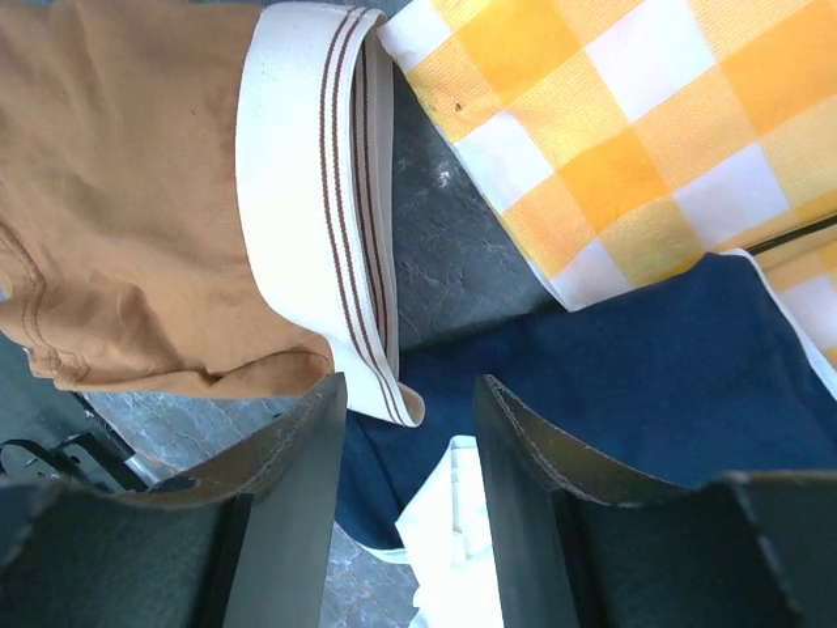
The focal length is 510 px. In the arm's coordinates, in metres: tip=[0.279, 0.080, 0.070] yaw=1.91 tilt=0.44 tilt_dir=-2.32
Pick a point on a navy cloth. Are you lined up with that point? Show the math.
Navy cloth: at (682, 376)
Where the gripper would land: (442, 298)
Error right in the image ≈ 0.079 m
Error up in the image ≈ -0.001 m
Image right, in the arm's axes = (cos(yaw), sin(yaw)) = (cos(1.91), sin(1.91)) = (-0.333, 0.943)
Image up, in the arm's axes = (-sin(yaw), cos(yaw)) = (-0.943, -0.333)
Move = error right · image right + error up · image up = 0.079 · (-0.333, 0.943) + (-0.001) · (-0.943, -0.333) = (-0.025, 0.075) m
Target = tip + move = (0.279, 0.080) + (-0.025, 0.075) = (0.254, 0.155) m
Distance to move = √((-0.025)² + 0.075²) = 0.079 m
Lined up (within 0.02 m)? 0.079 ≥ 0.02, so no
